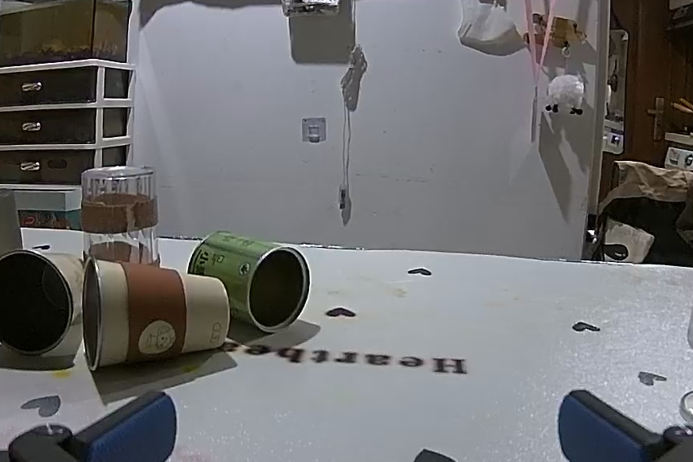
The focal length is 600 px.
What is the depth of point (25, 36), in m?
1.16
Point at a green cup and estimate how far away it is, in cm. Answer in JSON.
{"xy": [281, 279], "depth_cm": 51.5}
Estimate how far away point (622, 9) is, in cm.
308.8
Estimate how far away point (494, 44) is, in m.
1.26
